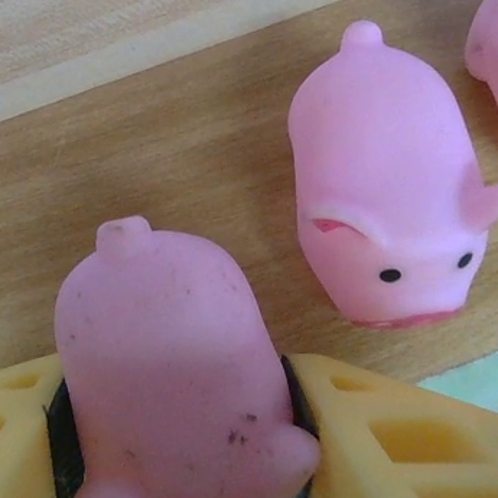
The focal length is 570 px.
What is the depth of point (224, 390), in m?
0.073
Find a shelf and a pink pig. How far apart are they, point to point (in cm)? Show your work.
Shelf: pixel (6, 38), depth ≈ 13.4 cm
Pink pig: pixel (166, 347), depth ≈ 7.4 cm
Difference across the image ≈ 6.6 cm
Depth difference = 13.4 - 7.4 = 6.0 cm
Total distance = √(difference across the image² + depth difference²) = √(6.6² + 6.0²) = 8.9 cm
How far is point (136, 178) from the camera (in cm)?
11.7
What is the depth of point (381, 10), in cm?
12.5
